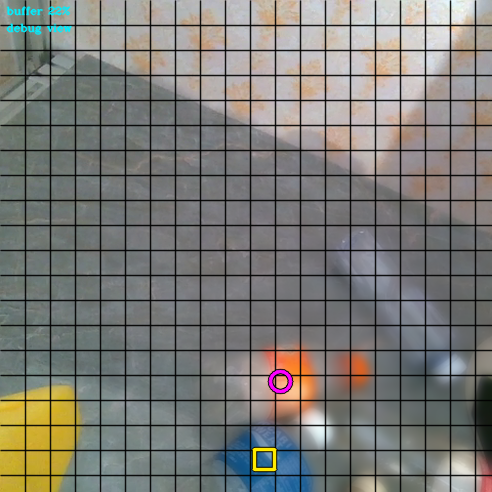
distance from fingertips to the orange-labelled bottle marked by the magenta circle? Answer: 23.6 cm
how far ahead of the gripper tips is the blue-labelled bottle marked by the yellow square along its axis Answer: 11.5 cm
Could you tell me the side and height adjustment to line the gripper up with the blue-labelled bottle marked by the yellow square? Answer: Left 0.6 cm / down 17.9 cm
